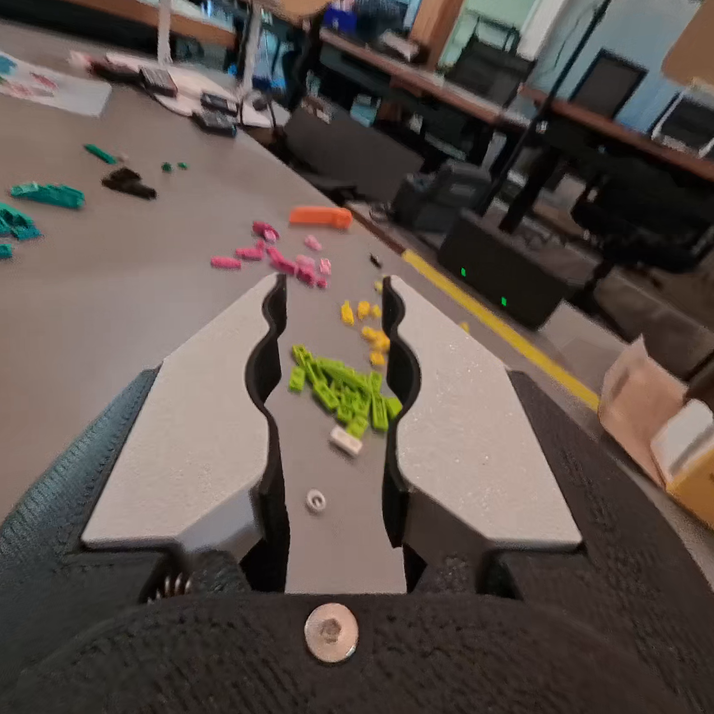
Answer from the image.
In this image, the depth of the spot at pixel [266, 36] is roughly 305.2 centimeters.
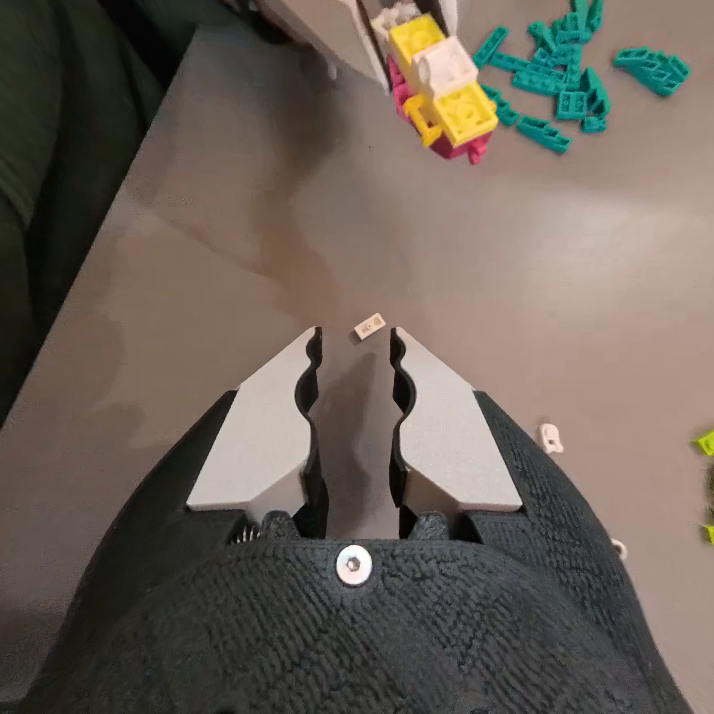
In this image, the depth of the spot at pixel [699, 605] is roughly 14.2 centimeters.
